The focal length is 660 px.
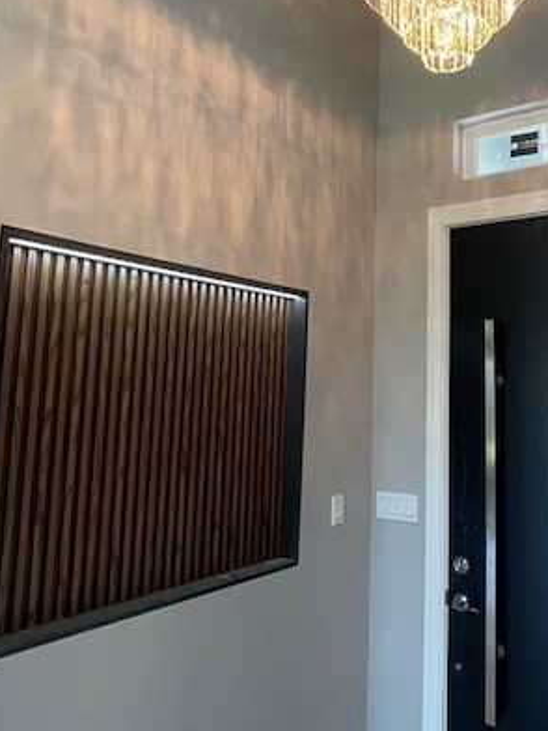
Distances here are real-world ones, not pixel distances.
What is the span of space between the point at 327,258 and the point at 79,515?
1.26 meters

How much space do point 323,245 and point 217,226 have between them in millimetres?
532

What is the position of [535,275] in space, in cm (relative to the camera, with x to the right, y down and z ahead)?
(96, -34, 228)

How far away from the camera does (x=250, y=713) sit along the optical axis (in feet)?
7.50

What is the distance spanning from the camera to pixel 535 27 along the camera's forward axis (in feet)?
7.61

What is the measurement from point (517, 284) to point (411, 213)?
0.57 metres

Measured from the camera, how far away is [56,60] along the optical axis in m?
1.74

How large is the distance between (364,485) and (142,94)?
1673 mm

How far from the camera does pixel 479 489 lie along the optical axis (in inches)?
94.9

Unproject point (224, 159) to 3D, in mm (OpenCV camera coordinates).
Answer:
(-148, -686, 2171)

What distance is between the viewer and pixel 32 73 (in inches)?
66.8

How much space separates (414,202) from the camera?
2649mm

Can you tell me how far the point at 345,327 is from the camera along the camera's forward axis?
264 cm

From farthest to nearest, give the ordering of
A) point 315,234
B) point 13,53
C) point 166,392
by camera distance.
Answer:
1. point 315,234
2. point 166,392
3. point 13,53

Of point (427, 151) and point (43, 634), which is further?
point (427, 151)

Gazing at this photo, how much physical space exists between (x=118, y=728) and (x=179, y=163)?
1.57m

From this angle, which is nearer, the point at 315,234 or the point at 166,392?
the point at 166,392

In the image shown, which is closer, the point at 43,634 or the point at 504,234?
the point at 43,634

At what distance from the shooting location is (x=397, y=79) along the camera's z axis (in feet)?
8.98

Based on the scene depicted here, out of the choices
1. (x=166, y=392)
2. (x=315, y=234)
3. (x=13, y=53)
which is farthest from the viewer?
(x=315, y=234)

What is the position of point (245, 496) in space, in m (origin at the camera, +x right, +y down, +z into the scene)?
(-0.08, 0.43, 2.33)

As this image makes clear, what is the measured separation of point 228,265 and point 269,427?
0.60 meters

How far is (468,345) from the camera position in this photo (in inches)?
96.9
